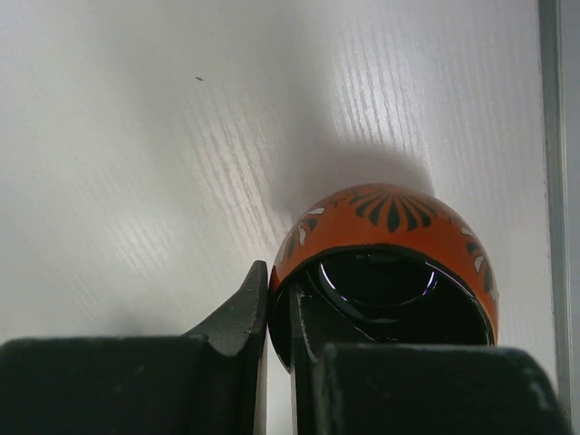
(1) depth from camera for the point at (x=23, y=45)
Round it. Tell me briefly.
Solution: The depth of the point at (x=23, y=45) is 15 cm.
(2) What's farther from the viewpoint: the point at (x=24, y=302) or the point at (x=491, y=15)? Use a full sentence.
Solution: Of the pair the point at (x=24, y=302) and the point at (x=491, y=15), the one farther out is the point at (x=24, y=302).
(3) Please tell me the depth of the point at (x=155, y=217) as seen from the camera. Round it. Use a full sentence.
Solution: Seen from the camera, the point at (x=155, y=217) lies at a depth of 18 cm.
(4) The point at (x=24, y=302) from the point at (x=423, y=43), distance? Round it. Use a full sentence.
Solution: The distance from the point at (x=24, y=302) to the point at (x=423, y=43) is 25 cm.
